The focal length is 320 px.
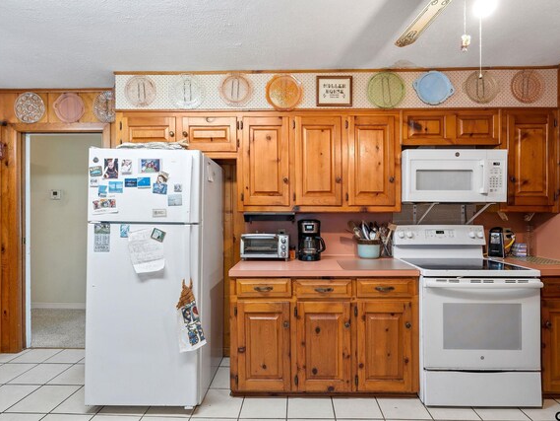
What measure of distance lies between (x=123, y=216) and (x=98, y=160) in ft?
1.23

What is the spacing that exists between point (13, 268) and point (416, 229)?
3.49 meters

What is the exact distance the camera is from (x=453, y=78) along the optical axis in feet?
7.96

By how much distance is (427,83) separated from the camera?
2.43 m

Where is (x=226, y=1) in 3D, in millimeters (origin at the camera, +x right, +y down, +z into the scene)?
(-280, -1103, 1710)

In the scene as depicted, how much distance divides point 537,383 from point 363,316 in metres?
1.13

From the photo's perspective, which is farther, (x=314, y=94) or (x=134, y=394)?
(x=314, y=94)

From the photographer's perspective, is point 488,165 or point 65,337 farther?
point 65,337

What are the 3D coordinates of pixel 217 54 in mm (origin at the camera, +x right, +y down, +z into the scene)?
(-434, -1092, 2272)

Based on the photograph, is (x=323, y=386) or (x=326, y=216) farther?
(x=326, y=216)

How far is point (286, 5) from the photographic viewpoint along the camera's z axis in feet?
5.66

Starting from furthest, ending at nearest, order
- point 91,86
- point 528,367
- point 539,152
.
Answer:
point 91,86 → point 539,152 → point 528,367

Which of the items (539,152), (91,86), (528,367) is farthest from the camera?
(91,86)

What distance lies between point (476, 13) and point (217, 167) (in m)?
1.84

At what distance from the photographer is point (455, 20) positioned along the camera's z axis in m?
1.82

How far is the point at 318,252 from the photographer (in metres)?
2.48

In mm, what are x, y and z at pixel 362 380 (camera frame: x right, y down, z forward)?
(545, 1114, 2098)

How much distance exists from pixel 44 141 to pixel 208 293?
3.38 m

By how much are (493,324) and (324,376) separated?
3.69 ft

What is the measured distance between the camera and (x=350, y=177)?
2463 mm

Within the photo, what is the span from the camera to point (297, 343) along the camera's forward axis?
6.98ft

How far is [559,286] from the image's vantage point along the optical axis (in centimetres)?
206

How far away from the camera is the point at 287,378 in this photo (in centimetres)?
212
